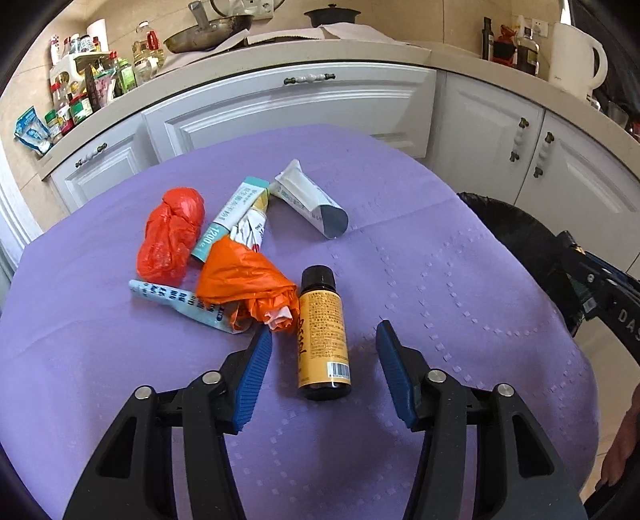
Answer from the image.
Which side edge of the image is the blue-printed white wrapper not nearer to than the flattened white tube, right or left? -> Right
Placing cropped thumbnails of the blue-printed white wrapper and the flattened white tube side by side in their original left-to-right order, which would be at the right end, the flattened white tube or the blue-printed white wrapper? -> The flattened white tube
